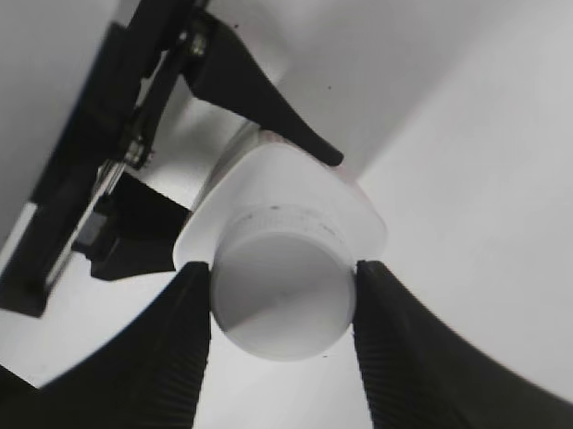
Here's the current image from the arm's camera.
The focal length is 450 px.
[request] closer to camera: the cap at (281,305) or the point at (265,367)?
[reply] cap at (281,305)
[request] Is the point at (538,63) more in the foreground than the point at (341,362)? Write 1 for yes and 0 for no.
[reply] 1
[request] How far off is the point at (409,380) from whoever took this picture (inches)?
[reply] 3.1
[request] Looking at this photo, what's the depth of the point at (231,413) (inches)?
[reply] 11.3
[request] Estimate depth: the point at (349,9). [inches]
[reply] 8.0
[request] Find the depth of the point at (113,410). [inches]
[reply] 2.5
